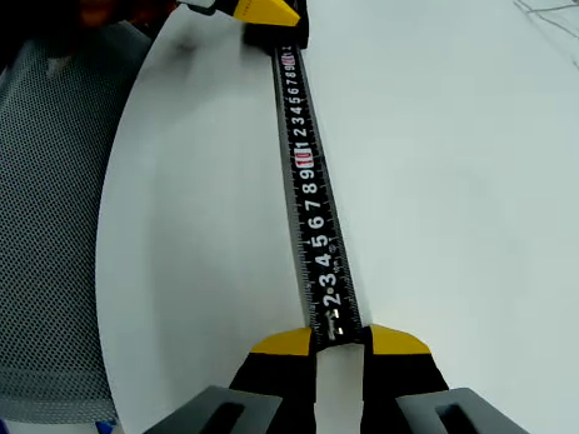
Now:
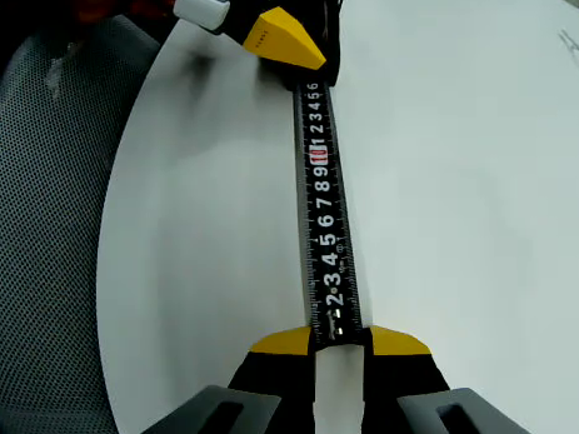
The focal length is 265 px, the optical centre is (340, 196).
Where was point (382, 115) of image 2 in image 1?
[349, 69]
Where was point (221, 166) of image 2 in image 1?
[215, 120]
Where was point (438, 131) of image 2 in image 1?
[398, 77]
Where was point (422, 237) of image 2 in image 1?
[391, 152]
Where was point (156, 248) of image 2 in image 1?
[156, 193]
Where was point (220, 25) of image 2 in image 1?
[213, 3]
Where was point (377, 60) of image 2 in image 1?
[343, 32]
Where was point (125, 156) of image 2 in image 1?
[126, 129]
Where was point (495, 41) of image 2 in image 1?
[449, 12]
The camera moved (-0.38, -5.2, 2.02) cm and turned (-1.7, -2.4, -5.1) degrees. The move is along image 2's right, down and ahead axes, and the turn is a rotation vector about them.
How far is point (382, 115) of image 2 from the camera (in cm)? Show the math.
Same point in image 1: (349, 69)
Lens distortion: too large to triangulate
Estimated depth ≈ 17.3 cm
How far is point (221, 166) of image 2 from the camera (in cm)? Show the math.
Same point in image 1: (215, 120)
Lens distortion: too large to triangulate
Estimated depth ≈ 16.2 cm
